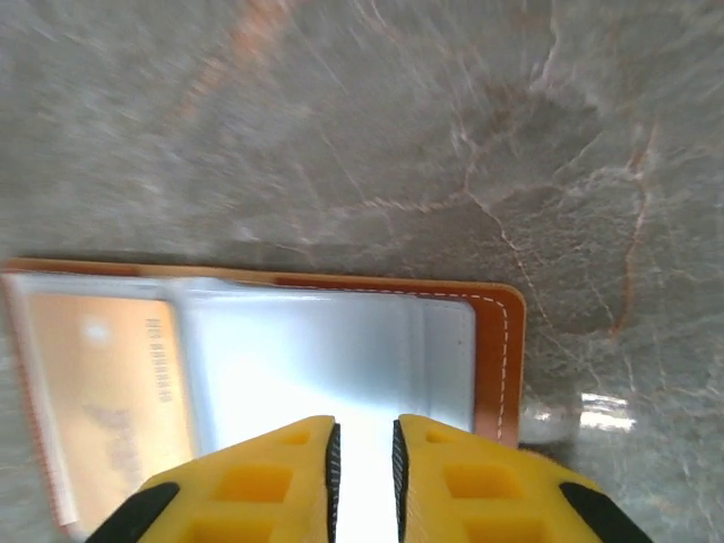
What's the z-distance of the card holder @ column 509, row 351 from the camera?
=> 0.099 meters.
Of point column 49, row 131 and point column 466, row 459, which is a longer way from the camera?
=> Point column 49, row 131.
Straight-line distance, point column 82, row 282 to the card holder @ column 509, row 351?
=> 0.117 meters.
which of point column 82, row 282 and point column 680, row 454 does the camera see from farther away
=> Point column 82, row 282.
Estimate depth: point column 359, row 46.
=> 0.092 meters.
